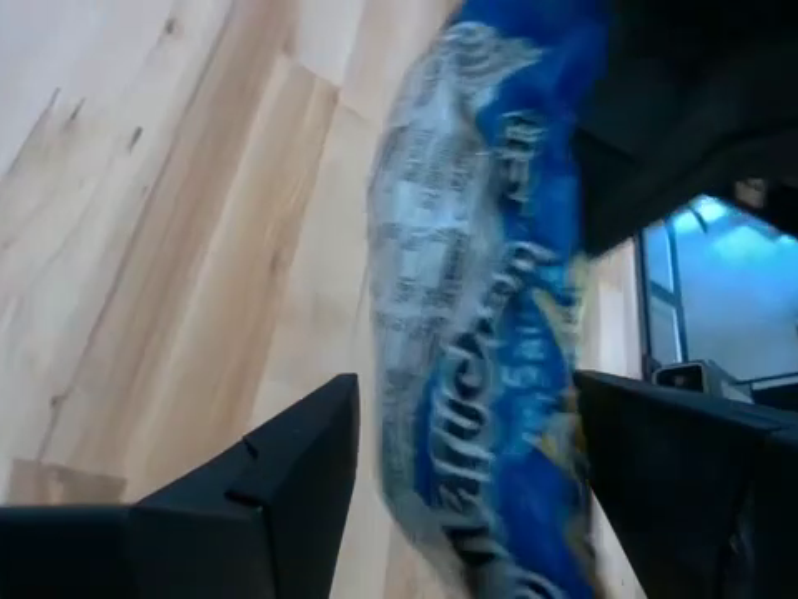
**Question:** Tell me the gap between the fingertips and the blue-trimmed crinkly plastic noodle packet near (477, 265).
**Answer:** ~30 millimetres.

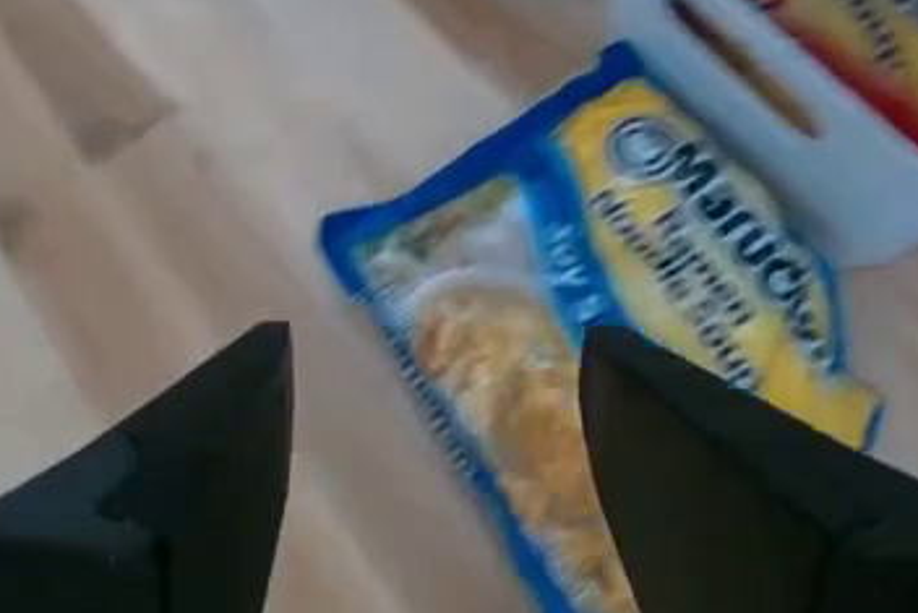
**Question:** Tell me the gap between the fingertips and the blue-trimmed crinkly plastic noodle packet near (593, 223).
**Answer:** ~150 millimetres.

